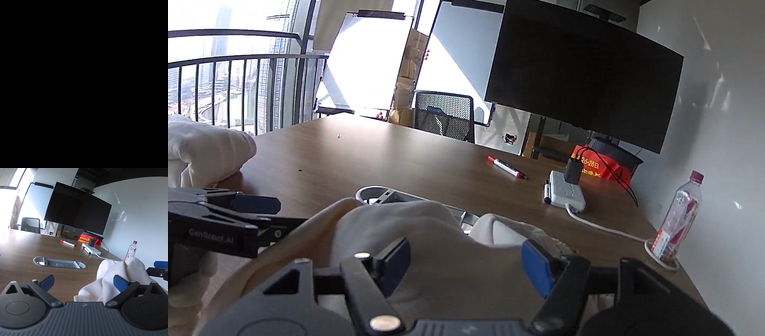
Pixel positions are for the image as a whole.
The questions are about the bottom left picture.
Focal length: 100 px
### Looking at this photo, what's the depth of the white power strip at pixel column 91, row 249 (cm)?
80.7 cm

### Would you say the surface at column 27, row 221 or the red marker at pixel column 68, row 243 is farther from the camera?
The surface at column 27, row 221

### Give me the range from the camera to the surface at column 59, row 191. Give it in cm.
157.3 cm

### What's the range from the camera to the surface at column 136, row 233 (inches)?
76.7 in

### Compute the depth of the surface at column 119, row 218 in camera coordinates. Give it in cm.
246.1 cm

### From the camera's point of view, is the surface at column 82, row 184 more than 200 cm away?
Yes

